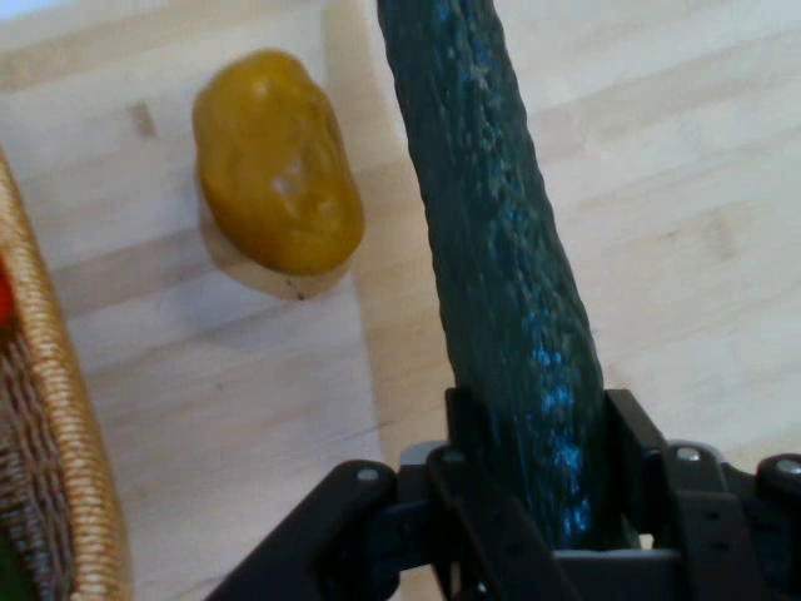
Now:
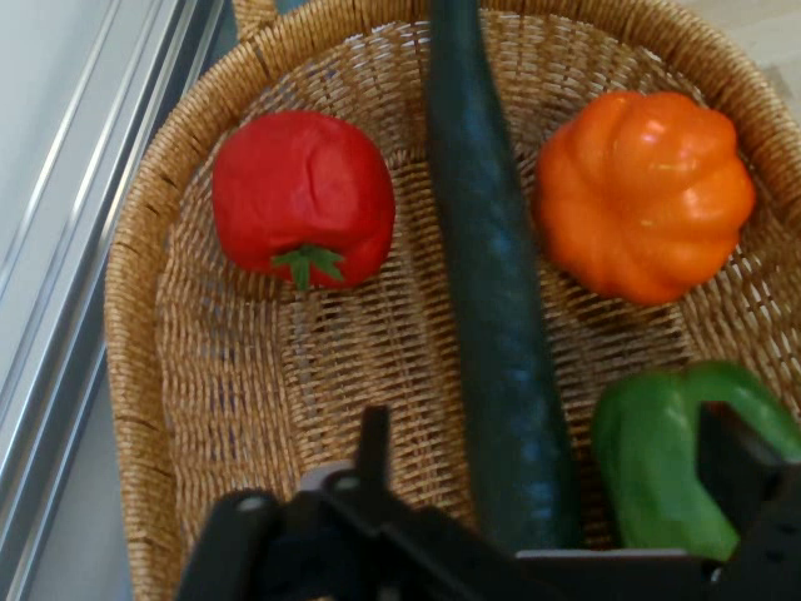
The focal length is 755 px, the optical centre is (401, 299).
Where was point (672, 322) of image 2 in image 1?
out of view
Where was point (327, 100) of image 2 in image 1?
out of view
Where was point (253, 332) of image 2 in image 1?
out of view
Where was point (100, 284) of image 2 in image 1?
out of view
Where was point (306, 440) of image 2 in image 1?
out of view
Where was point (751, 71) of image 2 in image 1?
out of view
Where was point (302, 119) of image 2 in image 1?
out of view
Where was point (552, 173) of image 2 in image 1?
out of view
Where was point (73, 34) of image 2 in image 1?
out of view
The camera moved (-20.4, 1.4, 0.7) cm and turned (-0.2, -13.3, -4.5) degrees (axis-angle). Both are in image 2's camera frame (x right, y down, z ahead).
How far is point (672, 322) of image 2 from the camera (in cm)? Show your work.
Match in image 1: out of view, so can't triangulate
Estimated depth: about 31.9 cm
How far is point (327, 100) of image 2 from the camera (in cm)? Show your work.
Match in image 1: out of view, so can't triangulate
Estimated depth: about 35.3 cm
